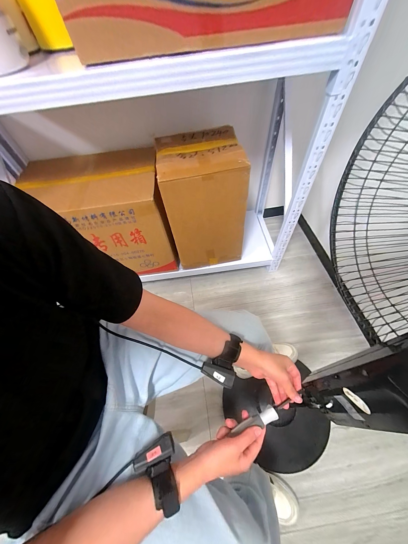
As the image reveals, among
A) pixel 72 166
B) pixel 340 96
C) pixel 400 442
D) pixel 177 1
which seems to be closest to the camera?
pixel 177 1

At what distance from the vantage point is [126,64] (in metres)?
0.466

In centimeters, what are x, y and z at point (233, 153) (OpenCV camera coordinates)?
(10.0, -40.3, 68.7)

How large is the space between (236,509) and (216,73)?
2.879 feet

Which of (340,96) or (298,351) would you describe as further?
(298,351)

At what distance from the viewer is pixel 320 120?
0.555 metres

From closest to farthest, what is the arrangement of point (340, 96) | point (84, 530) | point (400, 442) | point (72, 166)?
point (84, 530) < point (340, 96) < point (400, 442) < point (72, 166)

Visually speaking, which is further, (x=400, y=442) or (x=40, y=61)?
(x=400, y=442)

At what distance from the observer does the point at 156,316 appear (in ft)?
1.221

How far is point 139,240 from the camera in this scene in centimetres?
87.6

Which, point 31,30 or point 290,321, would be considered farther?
point 290,321

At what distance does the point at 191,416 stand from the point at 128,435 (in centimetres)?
53.7

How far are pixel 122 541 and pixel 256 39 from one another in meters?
0.927

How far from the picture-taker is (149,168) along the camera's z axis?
0.803 m

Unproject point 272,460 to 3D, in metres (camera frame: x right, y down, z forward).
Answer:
(0.245, 0.676, 0.726)

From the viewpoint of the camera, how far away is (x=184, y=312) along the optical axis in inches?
15.81

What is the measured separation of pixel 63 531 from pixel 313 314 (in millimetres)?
1100

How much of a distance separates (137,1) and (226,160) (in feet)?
1.250

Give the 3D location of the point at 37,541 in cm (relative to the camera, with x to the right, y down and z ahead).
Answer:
(-21.3, 34.6, 26.0)

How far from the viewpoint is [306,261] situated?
1222 mm

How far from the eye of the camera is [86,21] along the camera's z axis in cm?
46.2

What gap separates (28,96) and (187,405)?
111.8cm

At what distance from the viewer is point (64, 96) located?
48.4cm
